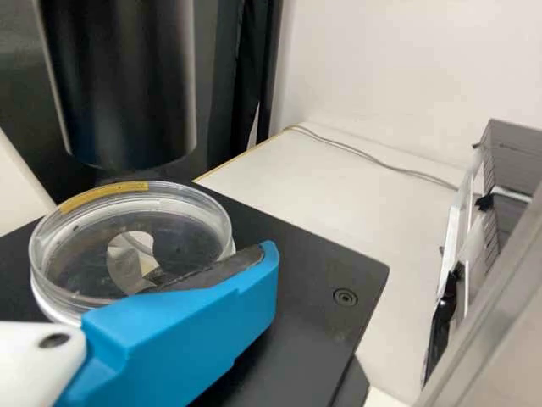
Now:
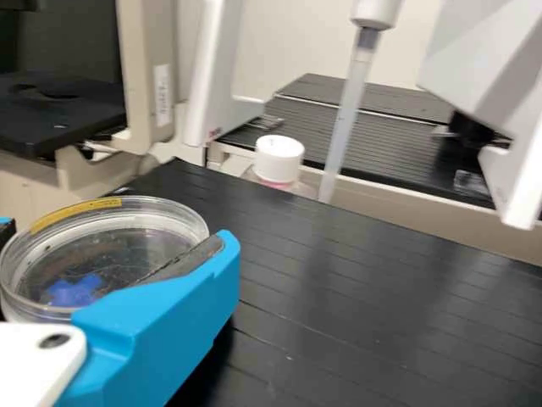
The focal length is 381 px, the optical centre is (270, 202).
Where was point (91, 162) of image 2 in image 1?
out of view
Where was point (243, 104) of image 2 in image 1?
out of view
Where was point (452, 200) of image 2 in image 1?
out of view
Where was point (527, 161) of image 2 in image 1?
out of view
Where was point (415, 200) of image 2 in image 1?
out of view
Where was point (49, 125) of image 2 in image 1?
out of view
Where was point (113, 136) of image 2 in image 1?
out of view
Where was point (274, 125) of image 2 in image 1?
out of view
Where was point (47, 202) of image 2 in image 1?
out of view
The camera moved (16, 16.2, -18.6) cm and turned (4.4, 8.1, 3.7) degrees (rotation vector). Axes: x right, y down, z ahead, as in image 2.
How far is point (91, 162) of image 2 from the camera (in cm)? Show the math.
Match in image 1: out of view, so can't triangulate
Estimated depth ≈ 34.7 cm
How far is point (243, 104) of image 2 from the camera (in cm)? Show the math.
Match in image 1: out of view, so can't triangulate
Estimated depth ≈ 40.4 cm
